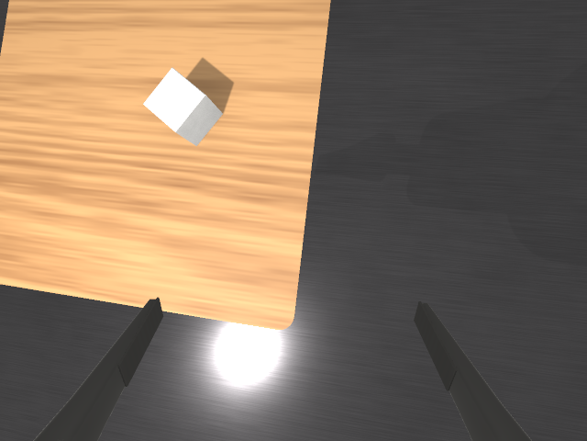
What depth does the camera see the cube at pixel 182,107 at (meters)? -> About 0.225 meters
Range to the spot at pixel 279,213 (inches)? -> About 9.7 inches
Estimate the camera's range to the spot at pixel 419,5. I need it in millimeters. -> About 241 millimeters
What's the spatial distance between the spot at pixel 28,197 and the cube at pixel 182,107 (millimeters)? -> About 182 millimeters
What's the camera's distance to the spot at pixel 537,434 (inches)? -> About 8.4 inches
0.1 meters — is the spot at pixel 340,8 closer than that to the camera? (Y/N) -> N
